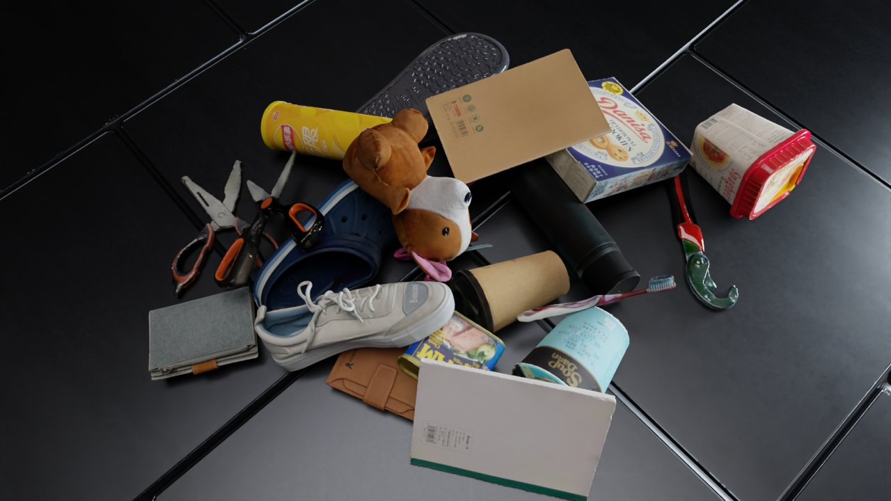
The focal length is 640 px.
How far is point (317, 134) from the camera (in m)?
0.848
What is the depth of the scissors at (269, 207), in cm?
81.8
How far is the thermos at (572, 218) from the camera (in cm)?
84.3
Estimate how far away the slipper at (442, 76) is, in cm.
93.7
